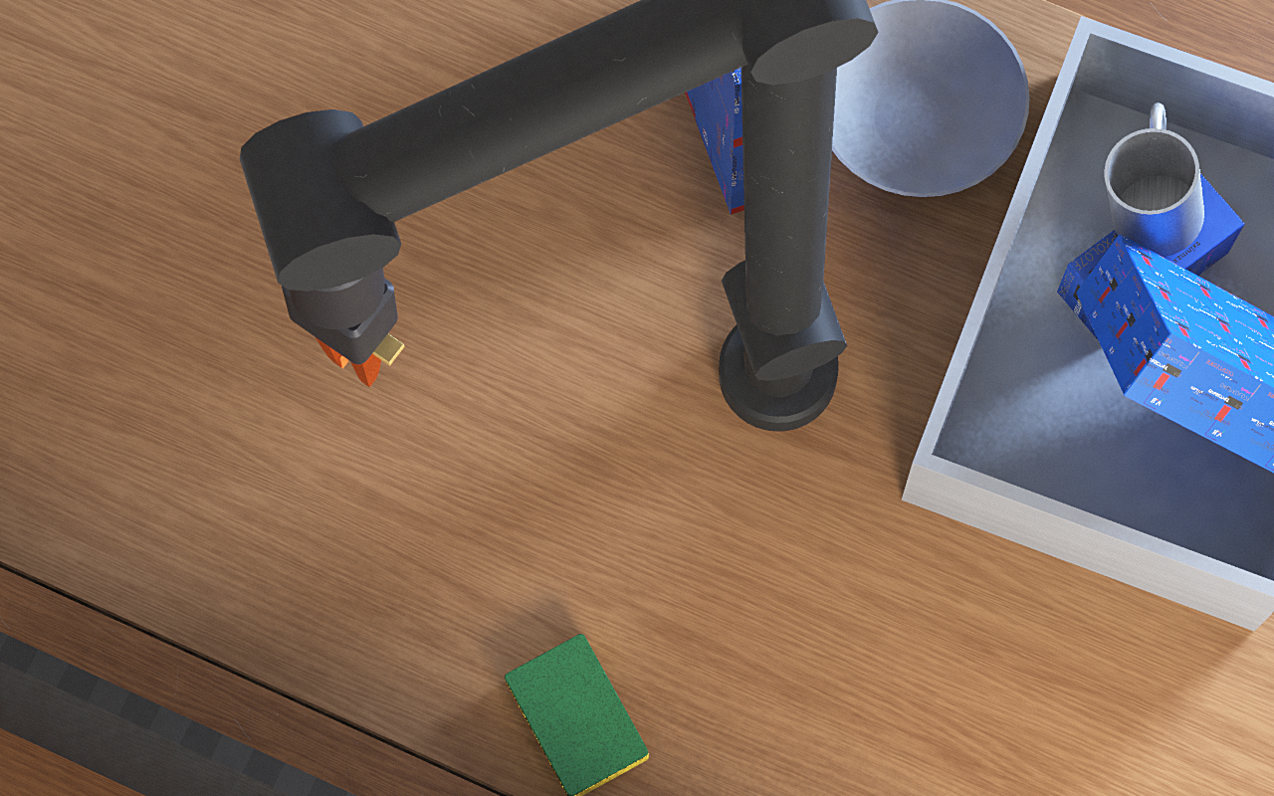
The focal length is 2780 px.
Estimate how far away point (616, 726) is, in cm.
218.9
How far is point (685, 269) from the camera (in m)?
2.322
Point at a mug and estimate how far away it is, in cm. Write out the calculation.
Pixel: (1156, 188)
Opposite edges: (1144, 129), (1167, 255)
Span in the image = √((1167 - 1144)² + (255 - 129)²) = 128 px
Real span ≈ 10.5 cm
Distance from the camera = focal length · real span / span in the image = 2780 · 10.5 / 128 = 228.0 cm
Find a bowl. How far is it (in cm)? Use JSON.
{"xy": [930, 99], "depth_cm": 235.4}
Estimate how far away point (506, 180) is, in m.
2.347
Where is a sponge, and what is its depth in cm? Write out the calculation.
Pixel: (576, 716)
Opposite edges: (543, 654), (611, 779)
Span in the image = √((611 - 543)² + (779 - 654)²) = 142 px
Real span ≈ 11.3 cm
Distance from the camera = focal length · real span / span in the image = 2780 · 11.3 / 142 = 221.2 cm
